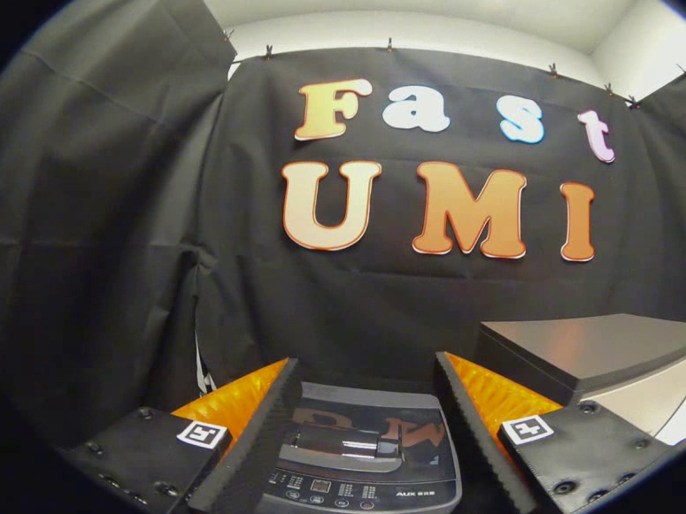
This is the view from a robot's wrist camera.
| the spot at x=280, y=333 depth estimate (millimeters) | 955 |
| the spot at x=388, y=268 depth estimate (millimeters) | 885 |
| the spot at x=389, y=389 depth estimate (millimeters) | 868 |
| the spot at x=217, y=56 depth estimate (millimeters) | 820 |
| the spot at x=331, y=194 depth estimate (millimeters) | 934 |
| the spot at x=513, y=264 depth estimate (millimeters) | 804 |
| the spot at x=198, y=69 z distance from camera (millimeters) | 753 |
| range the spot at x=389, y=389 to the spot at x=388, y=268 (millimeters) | 470 |
